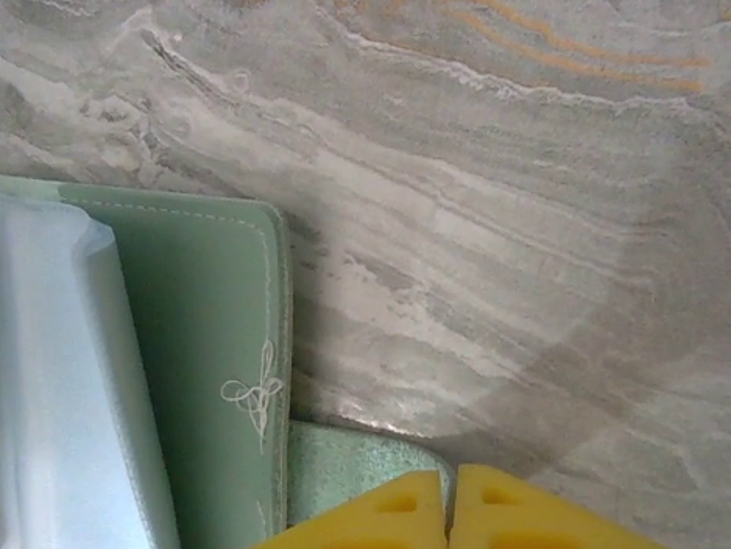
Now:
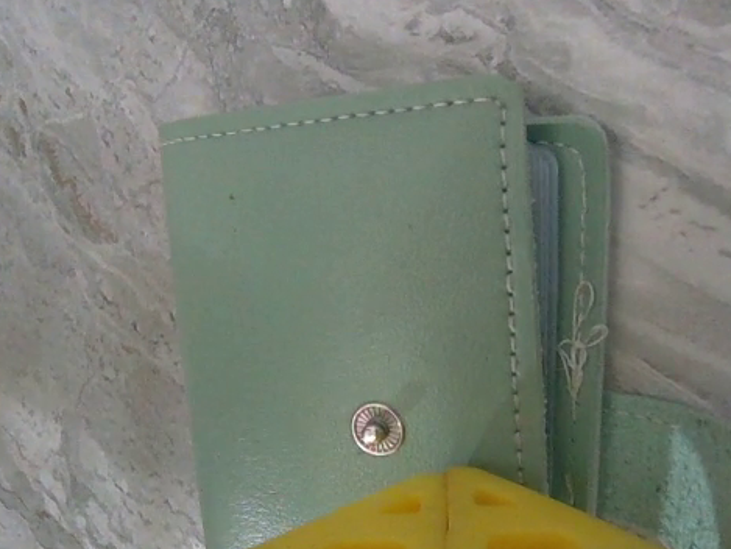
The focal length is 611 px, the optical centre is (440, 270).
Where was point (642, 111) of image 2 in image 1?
[239, 164]
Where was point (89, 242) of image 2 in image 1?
out of view
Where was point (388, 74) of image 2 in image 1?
[73, 147]
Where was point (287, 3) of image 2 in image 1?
out of view
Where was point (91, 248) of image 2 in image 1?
out of view
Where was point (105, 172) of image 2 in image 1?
out of view
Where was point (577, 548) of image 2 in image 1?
on the gripper
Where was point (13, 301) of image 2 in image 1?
out of view
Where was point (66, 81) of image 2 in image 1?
out of view
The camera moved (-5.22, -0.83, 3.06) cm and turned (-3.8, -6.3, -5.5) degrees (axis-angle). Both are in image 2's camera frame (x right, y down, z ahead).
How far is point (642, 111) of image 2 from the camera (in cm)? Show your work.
In image 1: (239, 164)
Lens distortion: small
Without the rotation = (239, 164) rotated by (3.8, 6.3, 5.5) degrees = (321, 110)
Parallax in x = 321 − 642 = -321 px
Pixels from centre = 321 − 440 = -119 px
Depth = (focal length × move right − pixels from centre × move ahead) ÷ parallax = (611 × (-5.22) − (-119) × 3.06) ÷ (-321) = (-3189.42 − (-364.14)) ÷ (-321) = -2825.28 ÷ (-321) = 8.8 cm
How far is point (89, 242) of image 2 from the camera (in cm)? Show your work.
In image 1: out of view, so can't triangulate
Depth ≈ 15.0 cm
